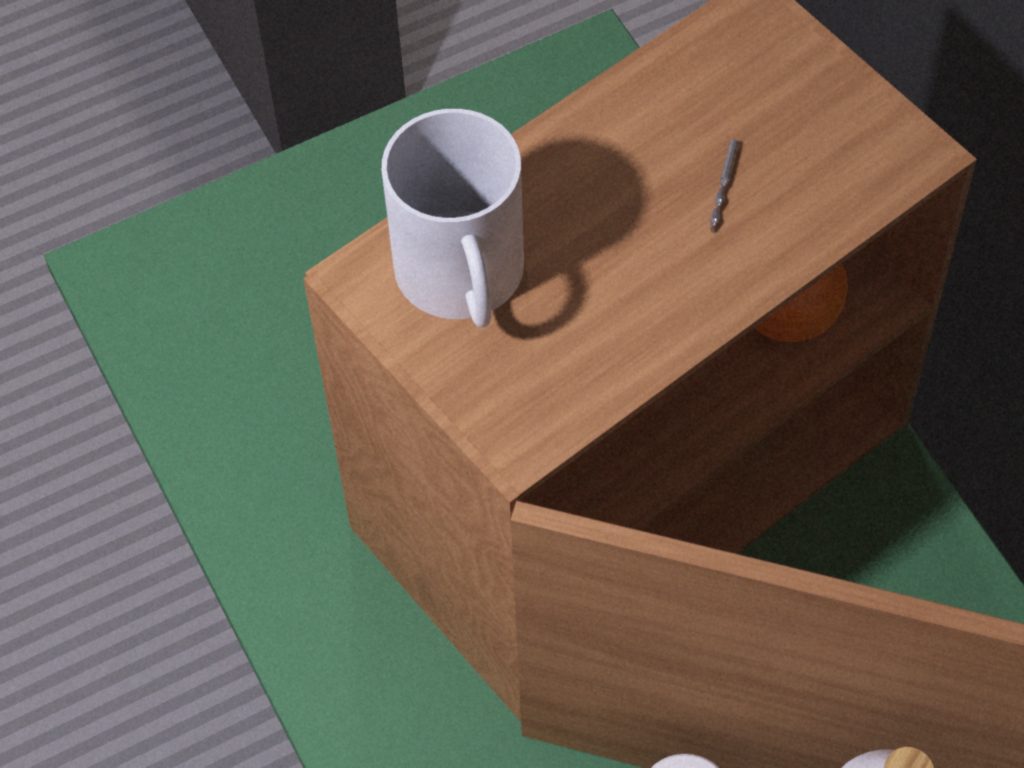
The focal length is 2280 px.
(1) Let me know the depth of the surface at (995, 135). In meters, please.
Solution: 1.90
(2) Between the mug seen at (455, 184) and the surface at (711, 206), what's the distance, in meters?
Solution: 0.17
(3) Say which is nearer to the lens: the mug seen at (455, 184) or the surface at (803, 470).
Solution: mug seen at (455, 184)
